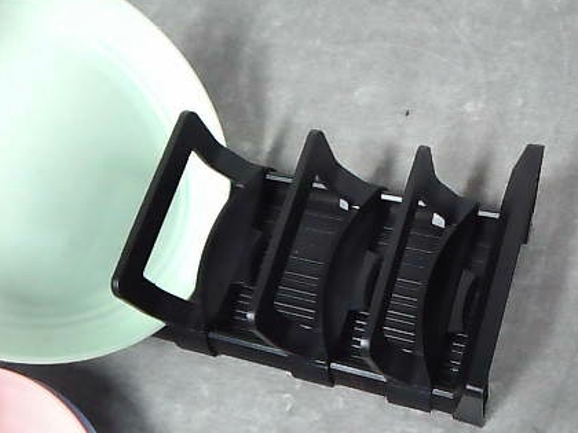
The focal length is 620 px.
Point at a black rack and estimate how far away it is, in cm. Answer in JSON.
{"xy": [335, 281], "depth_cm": 33.1}
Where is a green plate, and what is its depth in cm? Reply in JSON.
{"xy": [44, 92], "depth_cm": 32.8}
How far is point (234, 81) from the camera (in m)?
0.419
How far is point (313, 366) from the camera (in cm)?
32.5
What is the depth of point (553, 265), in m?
0.338
